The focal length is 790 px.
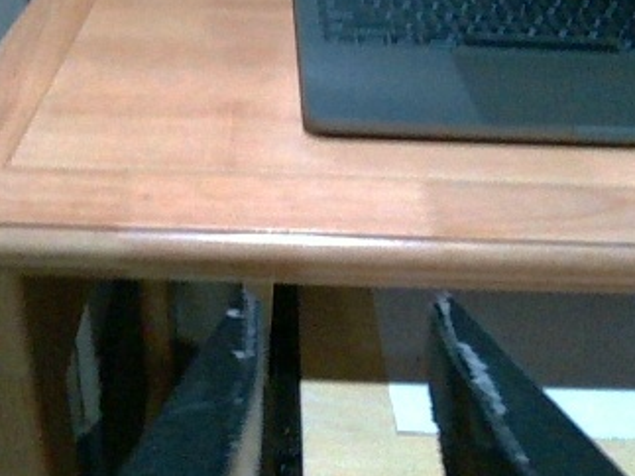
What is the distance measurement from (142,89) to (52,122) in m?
0.053

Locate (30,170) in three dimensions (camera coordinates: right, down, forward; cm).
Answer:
(-12.3, -2.9, 32.9)

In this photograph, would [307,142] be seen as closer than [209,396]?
No

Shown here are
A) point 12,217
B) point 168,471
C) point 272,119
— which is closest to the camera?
point 168,471

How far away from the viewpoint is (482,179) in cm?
34.8

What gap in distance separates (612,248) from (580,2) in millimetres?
261

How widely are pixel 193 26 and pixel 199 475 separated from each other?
426mm

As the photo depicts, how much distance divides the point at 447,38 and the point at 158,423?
410mm

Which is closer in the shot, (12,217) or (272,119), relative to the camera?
(12,217)

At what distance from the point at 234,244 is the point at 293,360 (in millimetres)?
80

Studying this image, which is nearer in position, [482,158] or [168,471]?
[168,471]

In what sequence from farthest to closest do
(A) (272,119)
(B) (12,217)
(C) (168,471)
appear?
1. (A) (272,119)
2. (B) (12,217)
3. (C) (168,471)

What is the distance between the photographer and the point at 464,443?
0.087 meters

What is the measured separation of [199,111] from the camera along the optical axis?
38.1cm

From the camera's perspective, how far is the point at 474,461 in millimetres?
85

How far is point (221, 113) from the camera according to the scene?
1.248 ft

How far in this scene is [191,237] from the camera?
30.5 cm

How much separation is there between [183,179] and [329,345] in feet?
0.340

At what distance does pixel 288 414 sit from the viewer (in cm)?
34.1

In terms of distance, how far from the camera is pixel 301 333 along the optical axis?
37.6 cm

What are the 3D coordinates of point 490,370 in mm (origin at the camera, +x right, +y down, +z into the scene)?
(18, 14, 85)

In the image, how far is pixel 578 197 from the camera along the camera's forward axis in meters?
0.341

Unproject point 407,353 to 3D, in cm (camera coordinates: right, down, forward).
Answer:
(4.1, 5.2, 37.1)
